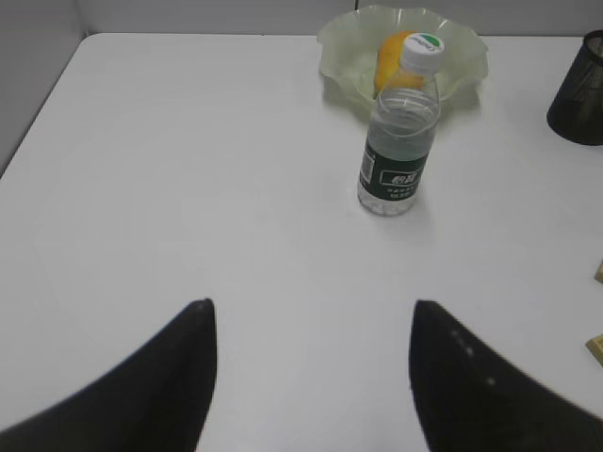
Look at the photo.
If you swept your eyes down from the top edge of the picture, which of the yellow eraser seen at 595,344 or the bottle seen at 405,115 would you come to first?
the bottle
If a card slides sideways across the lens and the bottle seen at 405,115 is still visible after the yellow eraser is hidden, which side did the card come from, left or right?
right
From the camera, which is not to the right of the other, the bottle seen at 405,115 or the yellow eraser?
the bottle
